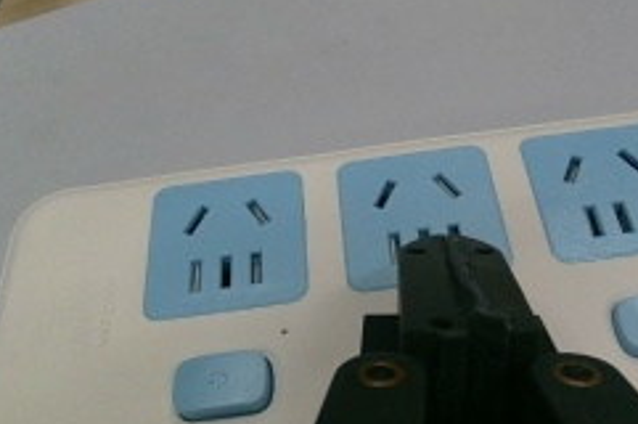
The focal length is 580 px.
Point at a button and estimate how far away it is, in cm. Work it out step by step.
Location: (226, 385)
Edge pixels: (174, 393), (271, 379)
Size in pixels = √((271 - 174)² + (393 - 379)²) = 98 px
Actual size ≈ 1.8 cm
Distance from the camera = focal length × actual size / size in pixels = 580 × 1.8 / 98 = 10.7 cm
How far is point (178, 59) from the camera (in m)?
0.199
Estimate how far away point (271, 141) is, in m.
0.177
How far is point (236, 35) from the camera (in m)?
0.203
